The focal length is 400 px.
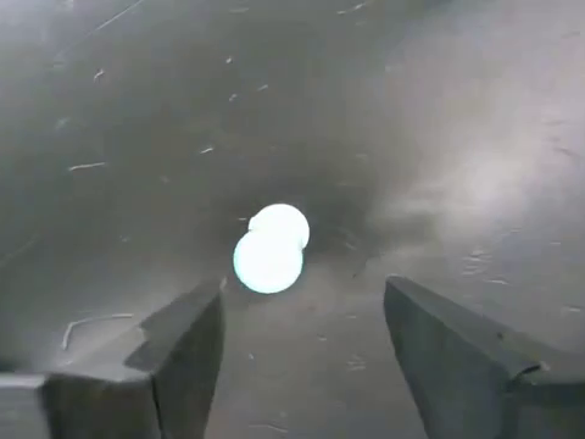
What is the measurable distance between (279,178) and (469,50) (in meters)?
0.103

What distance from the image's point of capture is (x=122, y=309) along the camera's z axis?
8.13 inches

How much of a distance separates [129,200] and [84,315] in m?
0.069

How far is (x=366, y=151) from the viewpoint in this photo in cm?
19.0

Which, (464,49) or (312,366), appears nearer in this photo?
(464,49)

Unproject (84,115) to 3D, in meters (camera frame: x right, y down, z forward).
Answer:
(-0.106, -0.053, 0.194)

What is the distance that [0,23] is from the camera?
0.624 feet

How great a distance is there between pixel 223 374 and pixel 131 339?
155 mm

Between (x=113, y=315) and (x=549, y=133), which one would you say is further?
(x=113, y=315)

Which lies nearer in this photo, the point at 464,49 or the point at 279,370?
the point at 464,49

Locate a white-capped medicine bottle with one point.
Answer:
(269,250)

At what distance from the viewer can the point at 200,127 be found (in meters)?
0.192

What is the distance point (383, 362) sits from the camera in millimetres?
203

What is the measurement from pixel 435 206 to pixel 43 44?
21.0 centimetres

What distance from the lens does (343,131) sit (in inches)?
7.44

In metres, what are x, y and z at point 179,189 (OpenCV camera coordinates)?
(-0.057, -0.015, 0.197)

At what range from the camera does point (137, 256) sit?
0.202 m

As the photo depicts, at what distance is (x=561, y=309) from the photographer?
0.194 m
